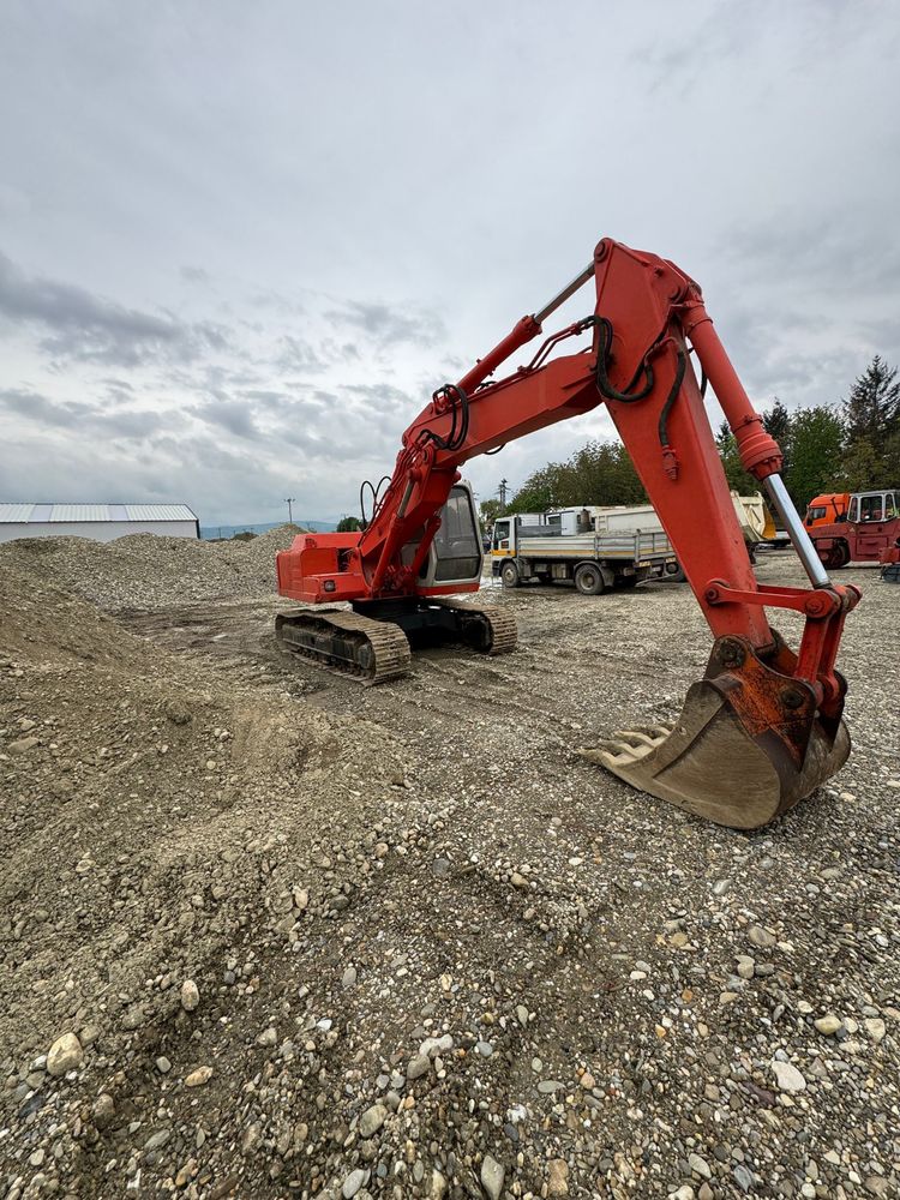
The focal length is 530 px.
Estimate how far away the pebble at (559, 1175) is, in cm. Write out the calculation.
Edges: (558, 1159), (558, 1196)
True size ≈ 11.4 cm
Size in the image = 1196 − 1159 = 37 px
Distance from the camera = focal length × true size / size in the image = 530 × 11.4 / 37 = 163.3 cm
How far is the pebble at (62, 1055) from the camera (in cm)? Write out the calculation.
Edges: (64, 1034), (64, 1075)
True size ≈ 15.5 cm
Size in the image = 1075 − 1034 = 41 px
Distance from the camera = focal length × true size / size in the image = 530 × 15.5 / 41 = 200.4 cm
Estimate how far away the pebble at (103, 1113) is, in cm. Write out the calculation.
Edges: (103, 1093), (103, 1128)
True size ≈ 12.2 cm
Size in the image = 1128 − 1093 = 35 px
Distance from the camera = focal length × true size / size in the image = 530 × 12.2 / 35 = 184.7 cm
